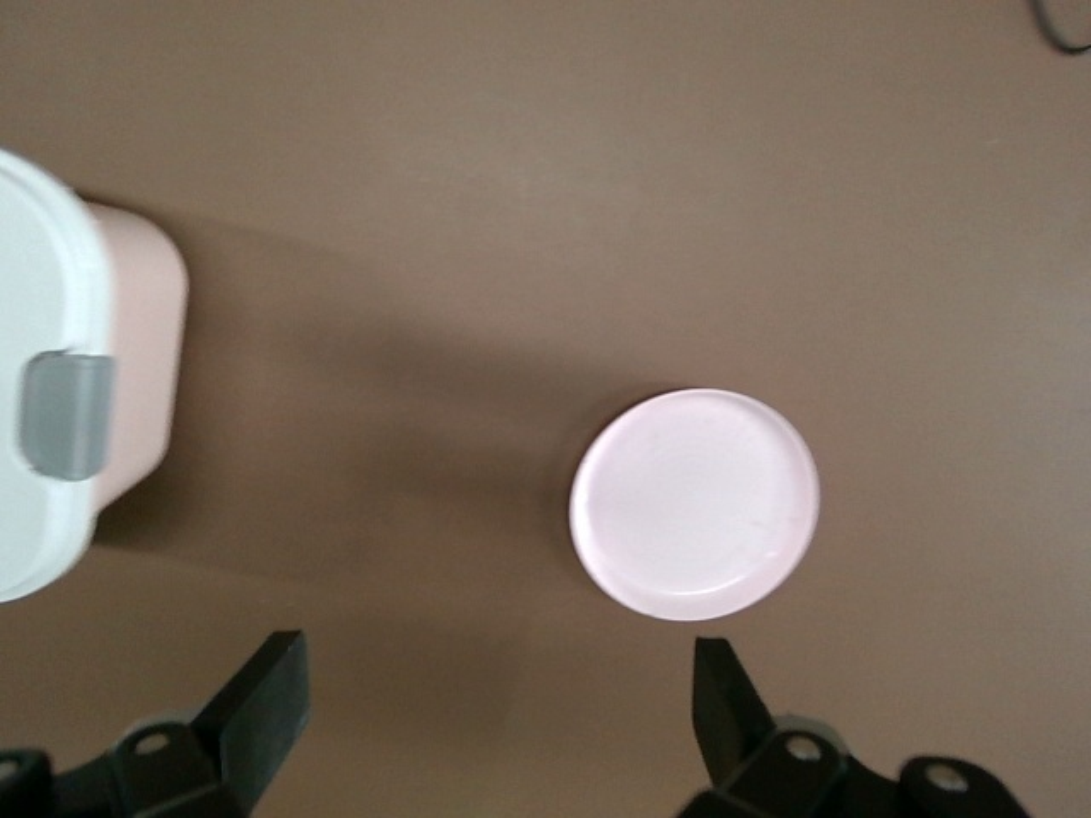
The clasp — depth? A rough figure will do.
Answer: Around 323 millimeters
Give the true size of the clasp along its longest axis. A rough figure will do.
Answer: Around 66 millimeters
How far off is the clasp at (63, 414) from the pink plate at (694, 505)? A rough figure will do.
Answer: Around 405 millimeters
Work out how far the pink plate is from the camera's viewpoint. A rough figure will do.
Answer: Around 510 millimeters
